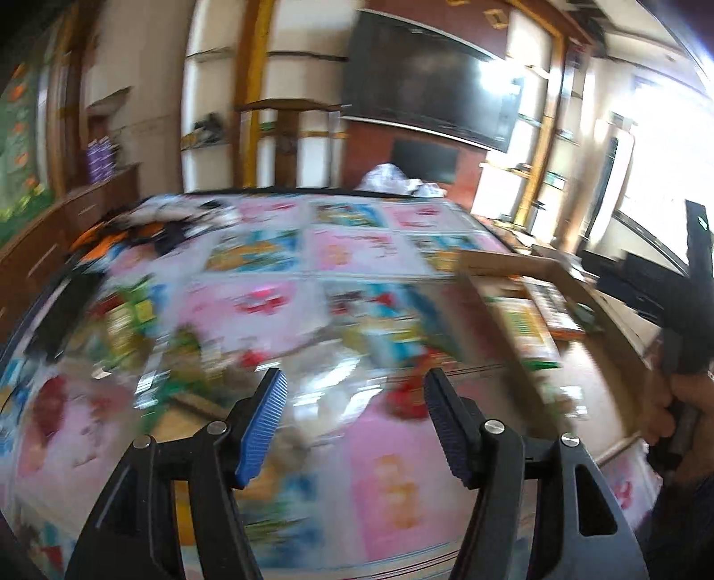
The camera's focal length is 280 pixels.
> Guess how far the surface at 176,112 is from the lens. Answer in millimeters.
about 1007 mm
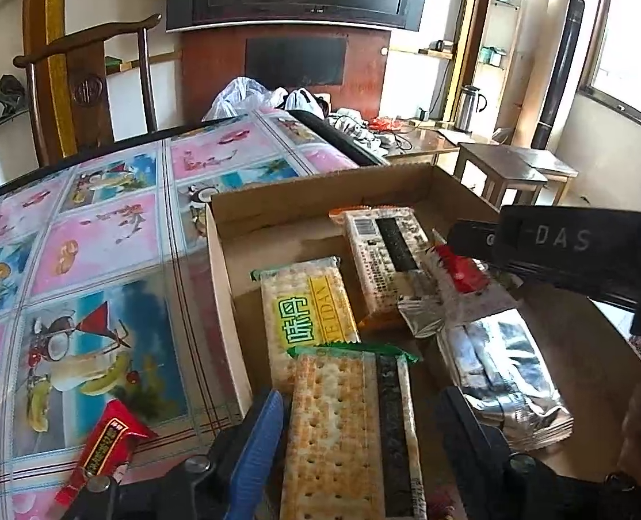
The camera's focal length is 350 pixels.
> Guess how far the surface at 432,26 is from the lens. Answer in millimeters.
about 1712 mm
